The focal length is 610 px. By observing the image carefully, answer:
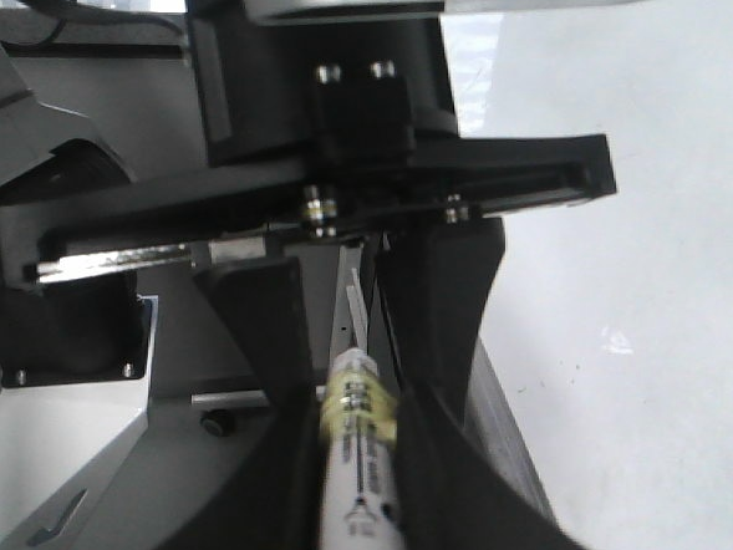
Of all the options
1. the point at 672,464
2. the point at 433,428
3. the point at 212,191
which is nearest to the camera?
the point at 433,428

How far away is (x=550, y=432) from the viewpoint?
0.304m

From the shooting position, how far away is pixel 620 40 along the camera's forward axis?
0.409m

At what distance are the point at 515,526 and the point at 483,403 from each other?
271 mm

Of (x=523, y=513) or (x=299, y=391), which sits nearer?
(x=523, y=513)

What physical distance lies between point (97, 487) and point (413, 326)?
0.355 metres

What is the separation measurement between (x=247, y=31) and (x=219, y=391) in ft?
3.925

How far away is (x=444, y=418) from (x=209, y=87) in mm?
96

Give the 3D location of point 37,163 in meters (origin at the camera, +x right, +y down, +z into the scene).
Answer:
(-0.183, -0.062, 0.339)

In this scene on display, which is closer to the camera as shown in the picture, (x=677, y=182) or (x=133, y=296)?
(x=677, y=182)

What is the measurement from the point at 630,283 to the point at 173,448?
1100 mm

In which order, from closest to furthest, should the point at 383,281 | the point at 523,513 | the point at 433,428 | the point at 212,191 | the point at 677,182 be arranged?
the point at 523,513
the point at 433,428
the point at 212,191
the point at 383,281
the point at 677,182

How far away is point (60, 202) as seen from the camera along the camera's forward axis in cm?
14.0

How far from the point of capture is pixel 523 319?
1.148ft

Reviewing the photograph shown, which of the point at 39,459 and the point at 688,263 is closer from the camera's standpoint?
the point at 688,263

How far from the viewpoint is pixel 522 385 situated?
12.96 inches

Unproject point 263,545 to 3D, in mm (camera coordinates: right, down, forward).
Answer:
(-11, 29, 66)

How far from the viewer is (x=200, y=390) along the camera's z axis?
1.253 m

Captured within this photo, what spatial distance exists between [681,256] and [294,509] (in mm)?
285

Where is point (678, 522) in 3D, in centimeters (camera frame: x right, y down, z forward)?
(12.5, 9.9, 24.9)

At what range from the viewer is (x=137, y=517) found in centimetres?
111.7

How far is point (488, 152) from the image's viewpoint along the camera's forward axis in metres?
0.157

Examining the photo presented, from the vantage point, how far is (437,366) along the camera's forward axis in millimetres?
163
